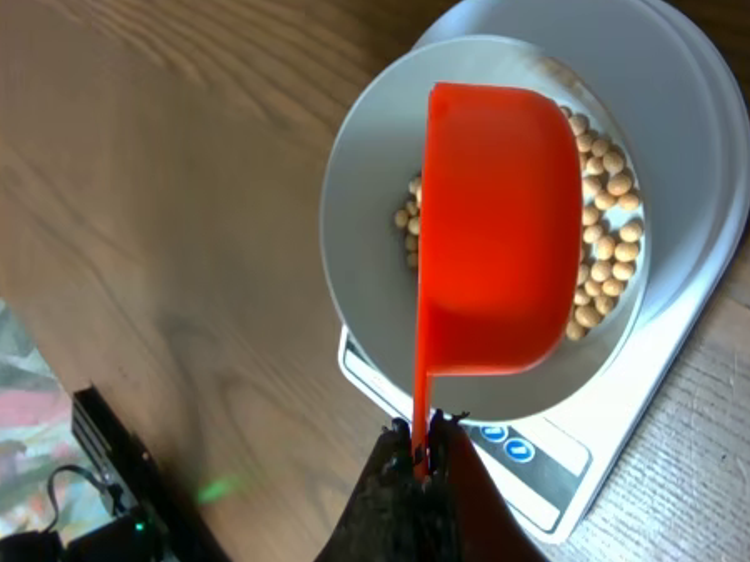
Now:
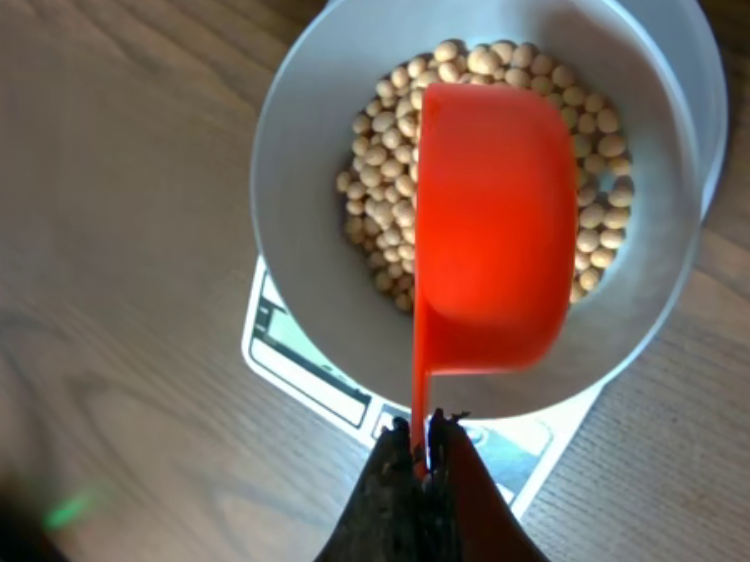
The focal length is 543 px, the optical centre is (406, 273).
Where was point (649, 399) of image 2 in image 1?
[696, 433]
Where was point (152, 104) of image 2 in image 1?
[282, 153]
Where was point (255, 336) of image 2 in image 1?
[348, 348]
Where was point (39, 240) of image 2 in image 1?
[201, 262]
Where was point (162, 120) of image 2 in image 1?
[289, 166]
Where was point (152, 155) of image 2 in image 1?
[281, 195]
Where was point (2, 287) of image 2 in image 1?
[175, 299]
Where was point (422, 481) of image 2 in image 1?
on the gripper
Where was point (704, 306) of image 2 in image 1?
[749, 341]
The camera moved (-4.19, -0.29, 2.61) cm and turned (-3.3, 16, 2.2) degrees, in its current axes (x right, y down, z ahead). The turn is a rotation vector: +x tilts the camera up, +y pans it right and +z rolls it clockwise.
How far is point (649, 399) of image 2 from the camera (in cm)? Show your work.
Same point in image 1: (696, 433)
Lens distortion: small
With the camera's turn undone = (696, 433) rotated by (3.3, -16, -2.2) degrees = (524, 378)
Parallax in x = 524 − 649 = -125 px
Pixels from centre = 524 − 406 = 118 px
Depth = (focal length × move right − pixels from centre × move ahead) ÷ parallax = (543 × (-4.19) − 118 × 2.61) ÷ (-125) = (-2275.17 − 307.98) ÷ (-125) = -2583.15 ÷ (-125) = 20.7 cm
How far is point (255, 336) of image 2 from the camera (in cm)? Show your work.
Same point in image 1: (348, 348)
Lens distortion: small
With the camera's turn undone = (348, 348) rotated by (3.3, -16, -2.2) degrees = (189, 326)
Parallax in x = 189 − 255 = -66 px
Pixels from centre = 189 − 406 = -217 px
Depth = (focal length × move right − pixels from centre × move ahead) ÷ parallax = (543 × (-4.19) − (-217) × 2.61) ÷ (-66) = (-2275.17 − (-566.37)) ÷ (-66) = -1708.8 ÷ (-66) = 25.9 cm
